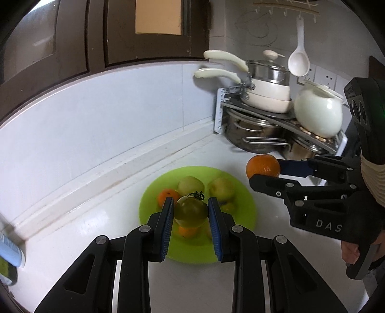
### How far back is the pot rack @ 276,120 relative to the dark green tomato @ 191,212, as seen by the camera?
Just about 0.222 m.

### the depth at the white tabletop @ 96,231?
I'd estimate 0.228 m.

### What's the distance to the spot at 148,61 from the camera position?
About 0.307 m from the camera.

